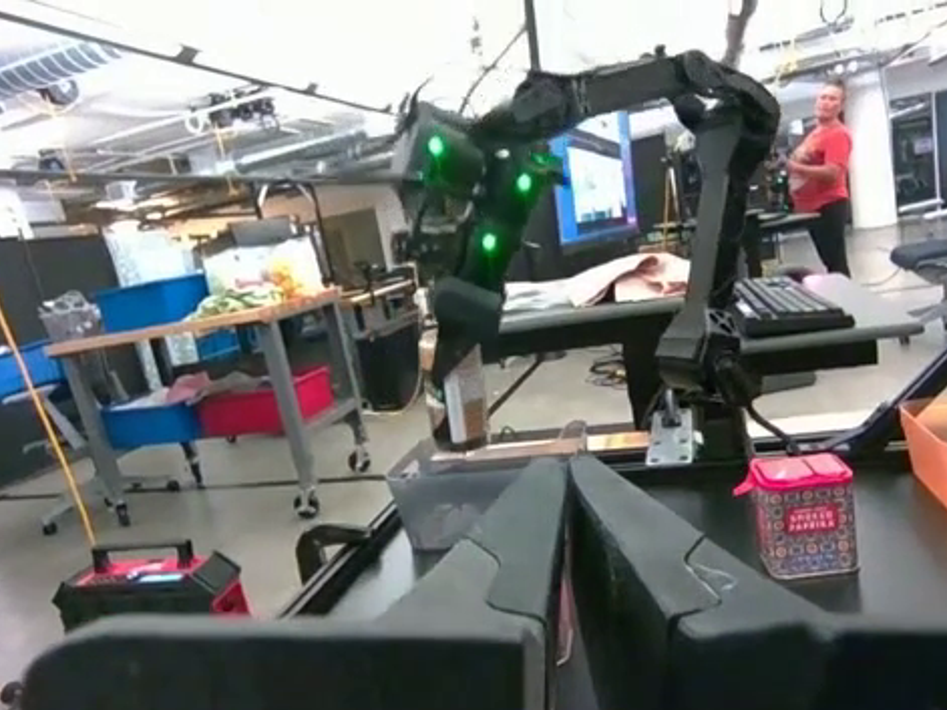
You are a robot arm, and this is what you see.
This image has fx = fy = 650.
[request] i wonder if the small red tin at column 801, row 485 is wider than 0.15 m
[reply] no
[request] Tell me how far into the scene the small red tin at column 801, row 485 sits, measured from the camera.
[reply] about 480 mm
